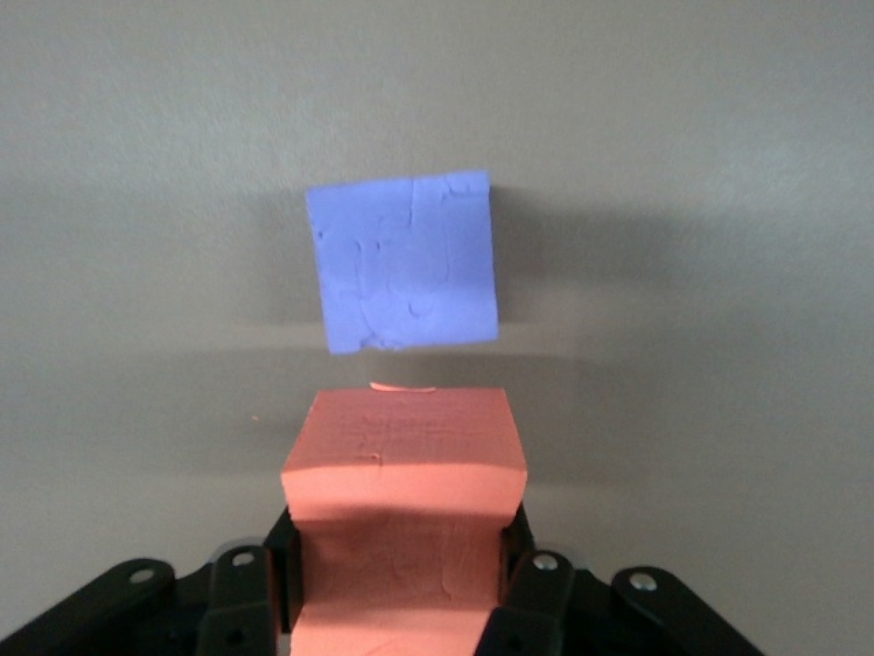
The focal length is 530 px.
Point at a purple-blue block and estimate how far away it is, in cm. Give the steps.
Position in the image: (404, 242)
Edges: (318, 272), (492, 254)
Span in the image = √((492 − 318)² + (272 − 254)²) = 175 px
Physical span ≈ 6.1 cm
Depth = focal length × physical span ÷ span in the image = 530 × 6.1 ÷ 175 = 18.5 cm
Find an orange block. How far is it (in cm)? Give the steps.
Position in the image: (404, 481)
Edges: (297, 523), (510, 521)
Span in the image = √((510 − 297)² + (523 − 521)²) = 213 px
Physical span ≈ 5.4 cm
Depth = focal length × physical span ÷ span in the image = 530 × 5.4 ÷ 213 = 13.4 cm
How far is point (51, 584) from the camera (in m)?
0.276
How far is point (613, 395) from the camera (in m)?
0.261
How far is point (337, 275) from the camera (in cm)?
18.4
